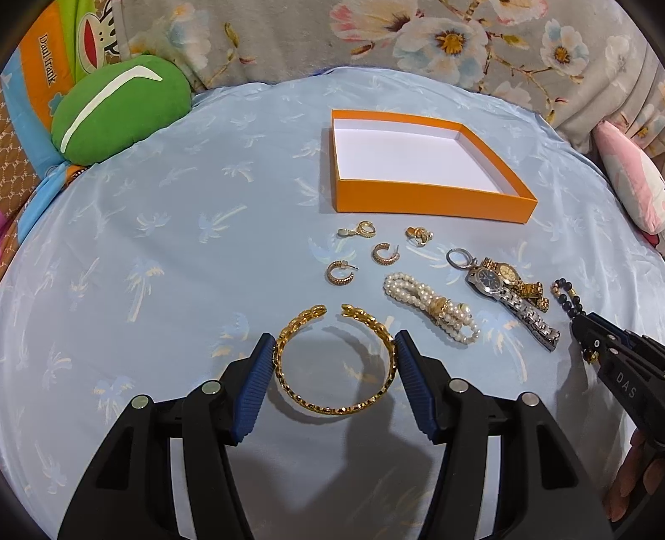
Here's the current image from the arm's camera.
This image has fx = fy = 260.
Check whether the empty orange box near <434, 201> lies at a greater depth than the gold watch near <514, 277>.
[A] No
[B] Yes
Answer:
[B] Yes
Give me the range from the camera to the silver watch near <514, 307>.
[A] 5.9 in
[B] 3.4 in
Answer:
[A] 5.9 in
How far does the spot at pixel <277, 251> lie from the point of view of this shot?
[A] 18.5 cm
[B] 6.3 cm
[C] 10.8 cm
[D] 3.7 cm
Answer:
[A] 18.5 cm
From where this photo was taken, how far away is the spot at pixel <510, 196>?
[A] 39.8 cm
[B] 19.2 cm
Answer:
[B] 19.2 cm
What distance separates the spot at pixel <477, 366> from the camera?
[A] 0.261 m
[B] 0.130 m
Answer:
[B] 0.130 m
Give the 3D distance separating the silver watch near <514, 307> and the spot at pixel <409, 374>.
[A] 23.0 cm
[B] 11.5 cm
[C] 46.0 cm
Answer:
[B] 11.5 cm
